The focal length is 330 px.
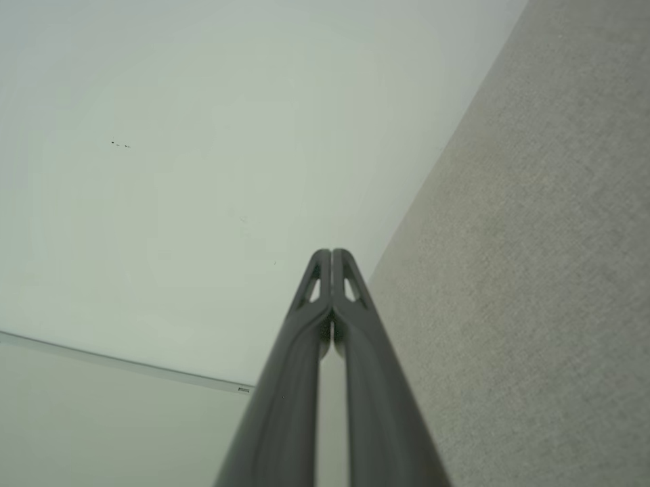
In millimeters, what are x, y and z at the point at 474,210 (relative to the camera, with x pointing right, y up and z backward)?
(129, 28, -284)

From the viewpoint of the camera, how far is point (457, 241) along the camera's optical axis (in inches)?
11.80

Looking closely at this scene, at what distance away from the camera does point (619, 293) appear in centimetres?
14.8

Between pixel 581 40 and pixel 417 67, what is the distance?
35.4 cm

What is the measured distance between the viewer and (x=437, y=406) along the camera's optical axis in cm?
25.7

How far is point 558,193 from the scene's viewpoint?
196mm

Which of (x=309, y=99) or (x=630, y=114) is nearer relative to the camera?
(x=630, y=114)

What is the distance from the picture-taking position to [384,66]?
1.743 ft

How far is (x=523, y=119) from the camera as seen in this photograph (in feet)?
0.826

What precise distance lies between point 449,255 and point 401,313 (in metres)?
0.100

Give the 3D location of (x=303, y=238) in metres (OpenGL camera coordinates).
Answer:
(-0.047, 0.011, -0.731)

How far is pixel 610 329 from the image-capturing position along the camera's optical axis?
149mm

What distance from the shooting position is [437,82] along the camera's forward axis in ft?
1.772

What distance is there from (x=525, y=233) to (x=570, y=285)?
0.050 metres

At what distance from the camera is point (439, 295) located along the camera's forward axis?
303 mm

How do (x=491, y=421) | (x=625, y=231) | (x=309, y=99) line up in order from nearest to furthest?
(x=625, y=231), (x=491, y=421), (x=309, y=99)

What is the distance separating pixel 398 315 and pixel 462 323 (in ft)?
0.419

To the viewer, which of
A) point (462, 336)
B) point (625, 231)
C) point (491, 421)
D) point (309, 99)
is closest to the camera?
point (625, 231)

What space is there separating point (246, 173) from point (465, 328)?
1.641ft

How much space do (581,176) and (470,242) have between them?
105mm

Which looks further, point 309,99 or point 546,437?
point 309,99

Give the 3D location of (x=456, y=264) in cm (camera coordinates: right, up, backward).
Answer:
(11.5, -1.9, -28.8)

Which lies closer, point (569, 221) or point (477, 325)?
point (569, 221)
